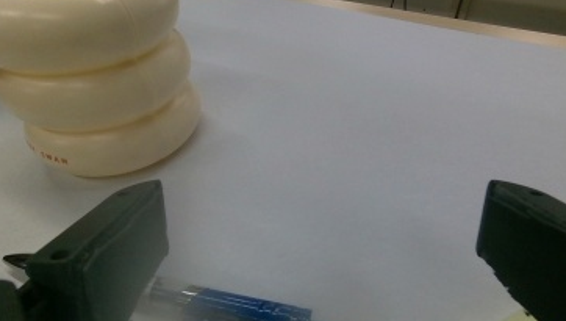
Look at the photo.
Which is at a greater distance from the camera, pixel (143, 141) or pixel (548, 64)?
pixel (548, 64)

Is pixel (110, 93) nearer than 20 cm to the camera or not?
yes

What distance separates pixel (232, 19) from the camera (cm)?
39.4 cm

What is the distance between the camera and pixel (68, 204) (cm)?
18.6 cm

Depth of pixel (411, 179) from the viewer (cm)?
19.3 cm

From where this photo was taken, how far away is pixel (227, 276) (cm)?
14.9 cm

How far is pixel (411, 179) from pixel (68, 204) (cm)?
19.1 cm

